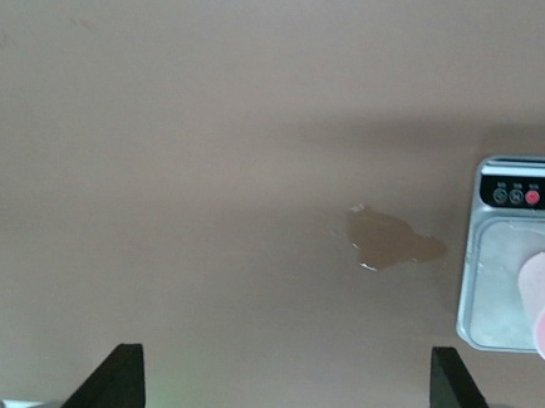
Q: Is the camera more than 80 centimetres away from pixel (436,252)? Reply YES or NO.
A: NO
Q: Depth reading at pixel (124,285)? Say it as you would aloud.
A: Fifty-six centimetres
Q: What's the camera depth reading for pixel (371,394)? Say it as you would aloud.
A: Fifty-seven centimetres
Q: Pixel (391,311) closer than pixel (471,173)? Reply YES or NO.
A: NO
